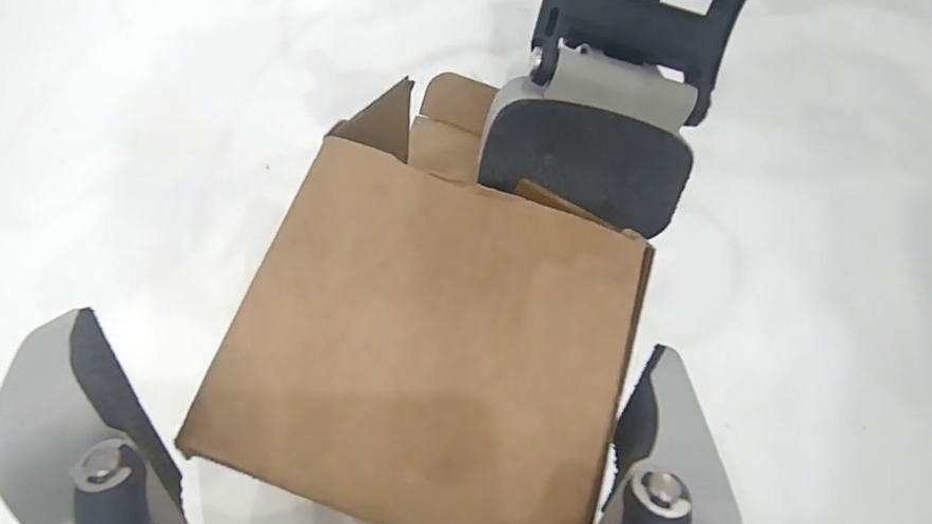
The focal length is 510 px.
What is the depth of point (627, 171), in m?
0.14
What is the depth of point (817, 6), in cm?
29.1
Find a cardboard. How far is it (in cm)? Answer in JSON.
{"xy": [420, 365], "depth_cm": 9.8}
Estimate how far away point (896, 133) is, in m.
0.26
